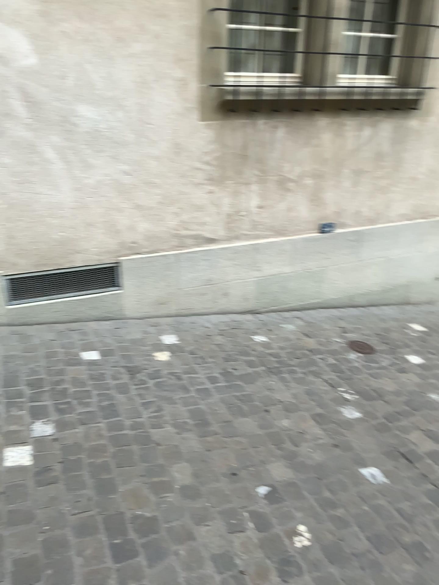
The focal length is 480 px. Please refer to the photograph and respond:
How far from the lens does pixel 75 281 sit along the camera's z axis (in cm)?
297

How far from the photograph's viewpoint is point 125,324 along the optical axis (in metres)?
3.13

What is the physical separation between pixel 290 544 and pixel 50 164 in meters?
2.20

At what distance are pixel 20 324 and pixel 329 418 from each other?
1.88 m

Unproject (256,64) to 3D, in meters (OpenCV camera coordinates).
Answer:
(0.24, -1.45, 3.15)

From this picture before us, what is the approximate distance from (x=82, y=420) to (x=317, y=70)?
8.81ft

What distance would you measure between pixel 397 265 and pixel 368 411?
1.56 m

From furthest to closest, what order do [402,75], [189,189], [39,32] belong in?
[402,75] > [189,189] > [39,32]

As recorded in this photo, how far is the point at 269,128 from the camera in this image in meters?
3.15

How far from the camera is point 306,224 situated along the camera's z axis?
338 centimetres

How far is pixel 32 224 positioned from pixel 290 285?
6.04 feet

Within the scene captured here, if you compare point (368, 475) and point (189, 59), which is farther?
point (189, 59)

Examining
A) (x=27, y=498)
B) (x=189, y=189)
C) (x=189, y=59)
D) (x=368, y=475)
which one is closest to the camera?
(x=27, y=498)

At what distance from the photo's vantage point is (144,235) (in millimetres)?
3047

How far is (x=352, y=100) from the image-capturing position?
10.3ft

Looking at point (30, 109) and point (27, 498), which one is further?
point (30, 109)

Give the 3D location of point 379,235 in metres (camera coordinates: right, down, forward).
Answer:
(1.23, -0.39, 3.70)

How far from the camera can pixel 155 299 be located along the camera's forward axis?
10.7 ft

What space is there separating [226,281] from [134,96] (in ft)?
4.45

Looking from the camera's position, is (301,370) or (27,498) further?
(301,370)

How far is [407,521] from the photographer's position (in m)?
1.99

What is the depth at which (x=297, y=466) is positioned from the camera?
2.18m

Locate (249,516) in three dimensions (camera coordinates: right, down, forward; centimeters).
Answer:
(12, 89, 188)
